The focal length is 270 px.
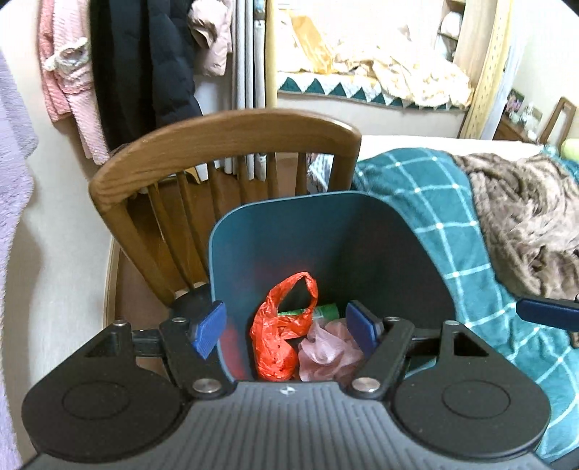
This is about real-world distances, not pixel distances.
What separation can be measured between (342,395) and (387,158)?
65.8cm

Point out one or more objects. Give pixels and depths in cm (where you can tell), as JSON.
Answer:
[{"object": "fleece throw", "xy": [525, 213]}, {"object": "bottle", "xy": [324, 310], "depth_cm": 47.7}, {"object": "bed", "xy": [434, 143], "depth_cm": 88.7}, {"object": "checked blanket", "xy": [467, 231], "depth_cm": 47.1}, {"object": "mesh net", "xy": [328, 349]}, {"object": "trash bin", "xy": [326, 231], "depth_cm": 36.5}]

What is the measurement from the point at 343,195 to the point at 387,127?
5.150 feet

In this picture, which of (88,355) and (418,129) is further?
(418,129)

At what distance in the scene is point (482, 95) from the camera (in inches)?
55.11

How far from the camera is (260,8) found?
2.554 feet

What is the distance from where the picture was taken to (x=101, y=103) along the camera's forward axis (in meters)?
0.629

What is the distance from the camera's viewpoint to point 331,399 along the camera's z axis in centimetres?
5.4

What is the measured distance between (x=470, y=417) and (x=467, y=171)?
0.792 metres

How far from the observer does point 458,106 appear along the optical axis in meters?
1.550

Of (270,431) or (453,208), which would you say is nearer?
(270,431)

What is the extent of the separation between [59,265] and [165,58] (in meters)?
0.672

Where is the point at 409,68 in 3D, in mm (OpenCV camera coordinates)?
(749, -1052, 1299)

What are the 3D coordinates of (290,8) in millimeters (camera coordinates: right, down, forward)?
(14, -1532, 1301)

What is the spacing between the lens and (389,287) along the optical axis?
33.9cm

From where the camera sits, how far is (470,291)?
1.373 ft

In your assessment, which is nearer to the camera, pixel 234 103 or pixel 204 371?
pixel 204 371

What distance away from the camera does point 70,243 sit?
69.4cm
